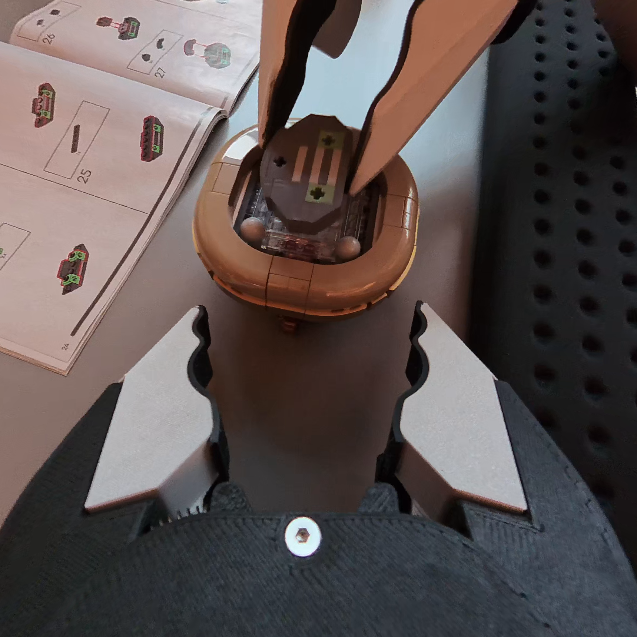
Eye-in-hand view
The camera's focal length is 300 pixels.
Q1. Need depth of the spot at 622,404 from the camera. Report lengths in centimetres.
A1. 13.8 cm.

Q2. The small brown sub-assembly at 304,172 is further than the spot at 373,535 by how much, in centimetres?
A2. 6.2 cm.

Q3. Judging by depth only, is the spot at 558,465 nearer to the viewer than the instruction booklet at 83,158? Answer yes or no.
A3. Yes.

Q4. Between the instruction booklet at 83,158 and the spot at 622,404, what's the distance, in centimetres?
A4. 32.3 cm.

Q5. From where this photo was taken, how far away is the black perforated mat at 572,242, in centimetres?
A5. 16.8 cm.

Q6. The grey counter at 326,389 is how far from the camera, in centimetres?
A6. 15.3 cm.

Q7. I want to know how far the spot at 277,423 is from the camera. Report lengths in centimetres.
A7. 14.5 cm.

